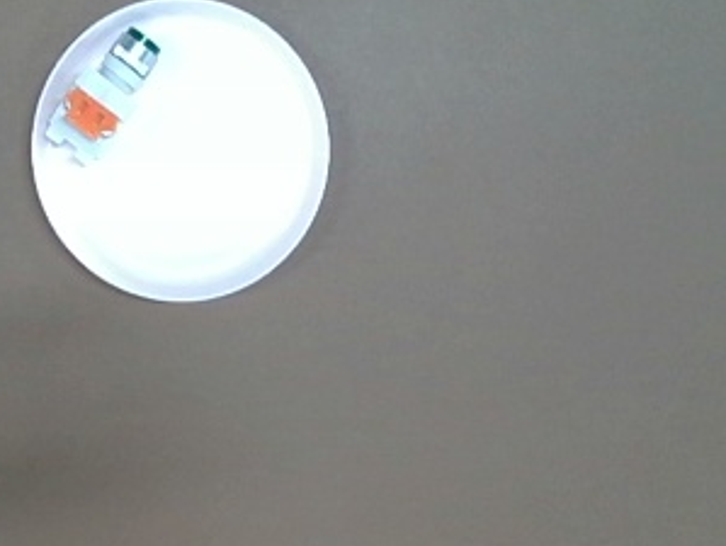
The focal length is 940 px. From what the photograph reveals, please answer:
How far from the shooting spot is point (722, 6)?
66.7 cm

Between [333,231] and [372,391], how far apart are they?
0.367 ft

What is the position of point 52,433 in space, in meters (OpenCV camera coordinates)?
(-0.207, 0.106, 0.599)

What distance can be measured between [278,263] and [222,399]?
0.101m

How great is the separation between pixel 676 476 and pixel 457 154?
282 millimetres

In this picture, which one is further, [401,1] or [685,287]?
[685,287]

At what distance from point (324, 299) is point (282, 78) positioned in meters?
0.143

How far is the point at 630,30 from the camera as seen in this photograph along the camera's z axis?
0.656 meters

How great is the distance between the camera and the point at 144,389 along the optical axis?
2.001ft

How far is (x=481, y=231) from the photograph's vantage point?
649 mm

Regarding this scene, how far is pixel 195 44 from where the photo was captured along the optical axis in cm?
59.1

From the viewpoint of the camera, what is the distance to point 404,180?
634mm

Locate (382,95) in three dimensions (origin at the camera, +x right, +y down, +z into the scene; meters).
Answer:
(0.009, -0.111, 0.625)

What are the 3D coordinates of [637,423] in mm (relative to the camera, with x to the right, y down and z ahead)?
(189, 108, 689)

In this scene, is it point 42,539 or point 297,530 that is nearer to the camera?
point 42,539

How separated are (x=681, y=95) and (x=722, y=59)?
3.4 centimetres

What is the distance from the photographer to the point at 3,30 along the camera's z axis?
1.865 feet

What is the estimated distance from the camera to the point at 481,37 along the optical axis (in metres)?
0.635

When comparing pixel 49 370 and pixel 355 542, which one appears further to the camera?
pixel 355 542

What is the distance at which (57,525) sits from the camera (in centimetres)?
60.6

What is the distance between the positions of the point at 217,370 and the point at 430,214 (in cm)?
17.4
